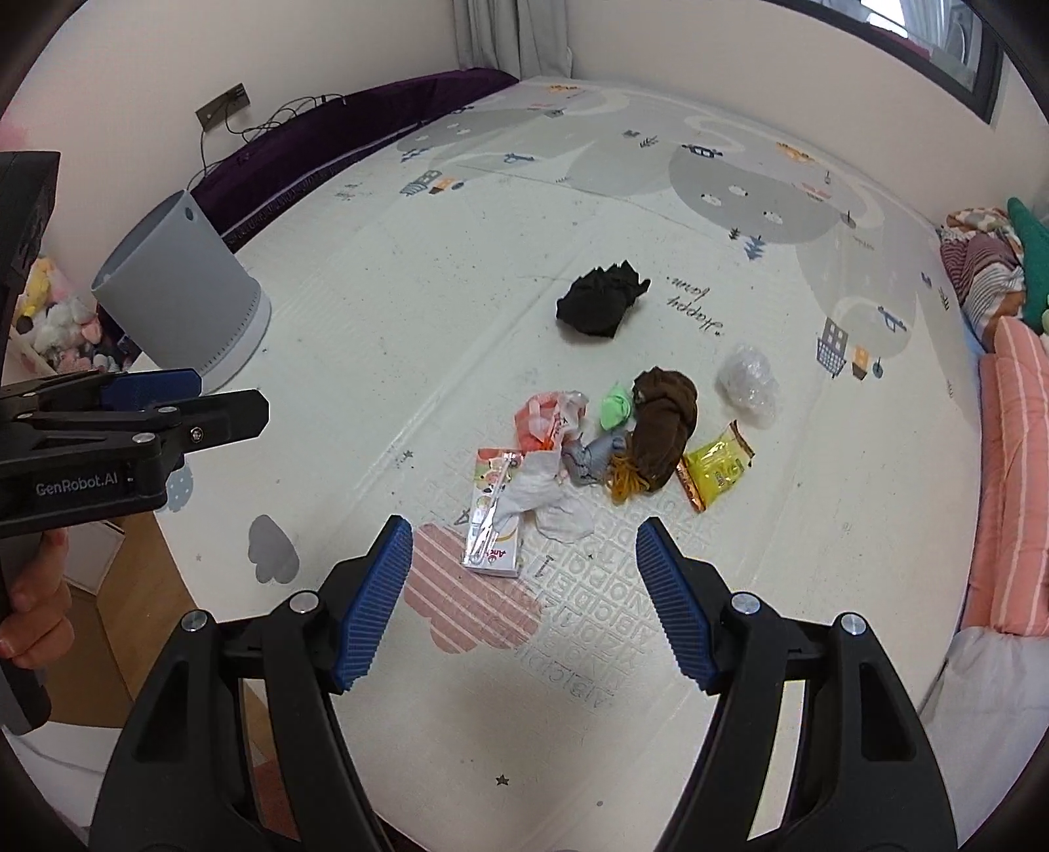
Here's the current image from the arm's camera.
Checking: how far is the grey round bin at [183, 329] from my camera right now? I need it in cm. 42.4 cm
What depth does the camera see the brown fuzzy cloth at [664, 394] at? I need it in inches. 14.7 in
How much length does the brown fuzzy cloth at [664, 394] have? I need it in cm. 11.7 cm
